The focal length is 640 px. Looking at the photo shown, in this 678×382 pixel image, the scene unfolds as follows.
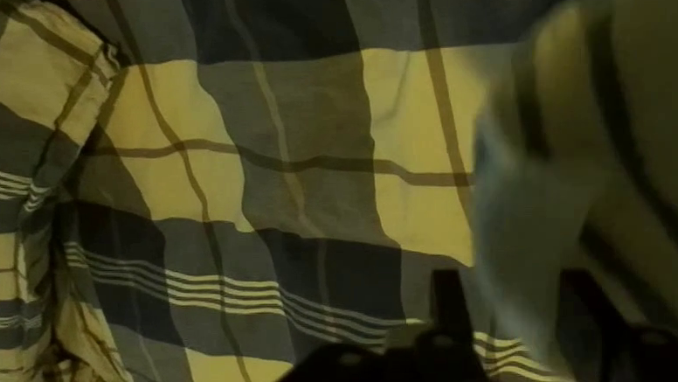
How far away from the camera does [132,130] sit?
558mm

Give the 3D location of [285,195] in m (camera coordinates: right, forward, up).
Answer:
(-0.038, 0.466, -0.004)

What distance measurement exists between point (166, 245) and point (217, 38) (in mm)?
255

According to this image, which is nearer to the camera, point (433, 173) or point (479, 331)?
point (433, 173)

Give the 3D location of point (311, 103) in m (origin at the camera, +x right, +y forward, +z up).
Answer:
(-0.016, 0.405, 0.054)

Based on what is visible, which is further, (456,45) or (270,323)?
(270,323)

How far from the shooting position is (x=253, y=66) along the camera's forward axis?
1.378 feet

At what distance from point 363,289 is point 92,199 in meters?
0.339

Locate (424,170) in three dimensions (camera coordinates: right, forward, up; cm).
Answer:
(4.9, 36.8, 1.2)

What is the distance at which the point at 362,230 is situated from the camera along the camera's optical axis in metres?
0.434

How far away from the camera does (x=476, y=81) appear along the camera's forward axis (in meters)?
0.315

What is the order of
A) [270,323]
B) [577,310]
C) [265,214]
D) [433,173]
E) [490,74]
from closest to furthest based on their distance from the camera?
1. [577,310]
2. [490,74]
3. [433,173]
4. [265,214]
5. [270,323]

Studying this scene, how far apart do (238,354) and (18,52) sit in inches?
12.52

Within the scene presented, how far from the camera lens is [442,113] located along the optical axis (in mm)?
338

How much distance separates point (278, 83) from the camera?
0.414 metres

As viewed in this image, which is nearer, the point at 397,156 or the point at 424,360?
the point at 424,360

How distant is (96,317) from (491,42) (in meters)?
0.656

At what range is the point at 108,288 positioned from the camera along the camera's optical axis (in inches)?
28.93

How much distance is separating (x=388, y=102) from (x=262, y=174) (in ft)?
0.458

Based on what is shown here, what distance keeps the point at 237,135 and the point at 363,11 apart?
157 millimetres

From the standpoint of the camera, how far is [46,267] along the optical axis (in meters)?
0.746

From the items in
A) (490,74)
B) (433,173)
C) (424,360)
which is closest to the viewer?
(424,360)

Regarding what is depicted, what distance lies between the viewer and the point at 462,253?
385 mm
